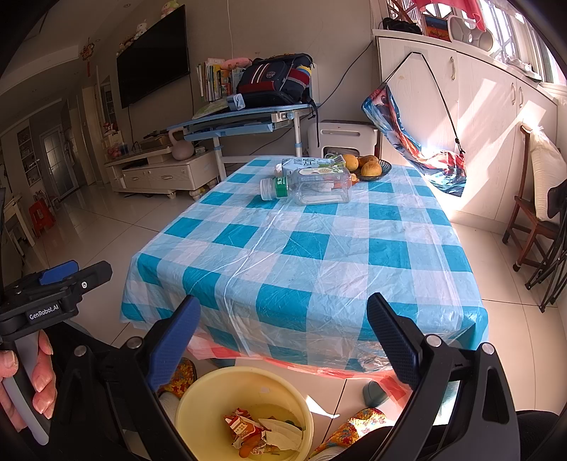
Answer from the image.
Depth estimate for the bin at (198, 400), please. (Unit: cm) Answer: The depth is 28.8 centimeters.
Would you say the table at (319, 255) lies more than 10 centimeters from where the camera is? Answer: yes
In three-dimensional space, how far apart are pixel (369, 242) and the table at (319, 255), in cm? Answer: They're about 7.6 centimeters apart.
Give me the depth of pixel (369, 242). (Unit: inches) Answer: Pixel (369, 242) sits about 11.1 inches away.
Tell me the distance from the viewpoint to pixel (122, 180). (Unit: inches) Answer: Maybe 71.9 inches.
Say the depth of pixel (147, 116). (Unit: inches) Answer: Maybe 65.9 inches.
